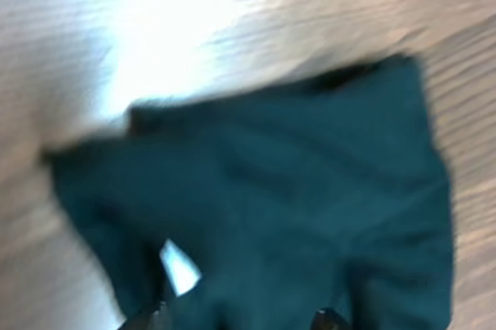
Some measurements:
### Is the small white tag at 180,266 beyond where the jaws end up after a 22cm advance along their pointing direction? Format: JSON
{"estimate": false}

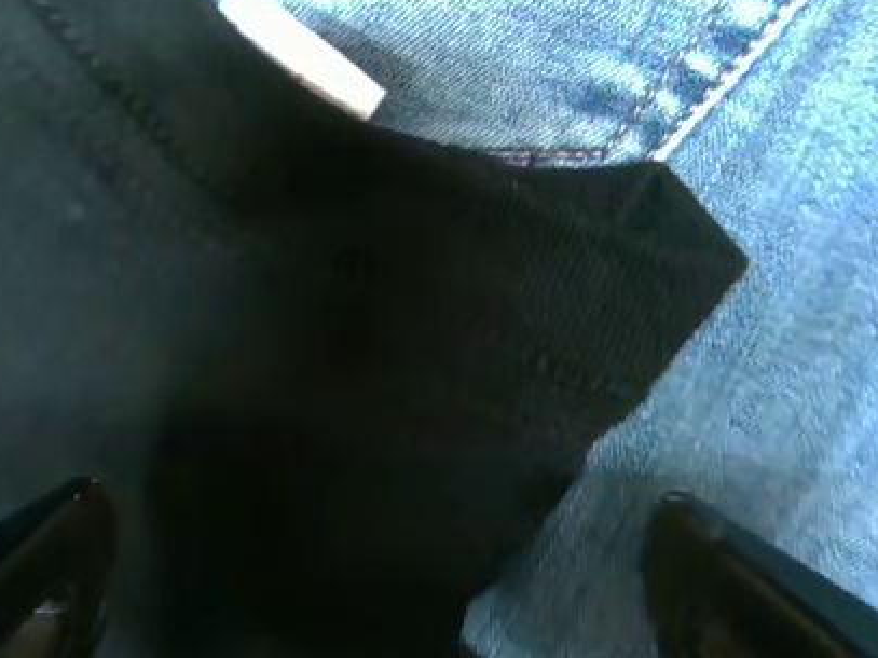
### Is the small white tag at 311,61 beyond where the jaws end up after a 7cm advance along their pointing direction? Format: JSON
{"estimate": false}

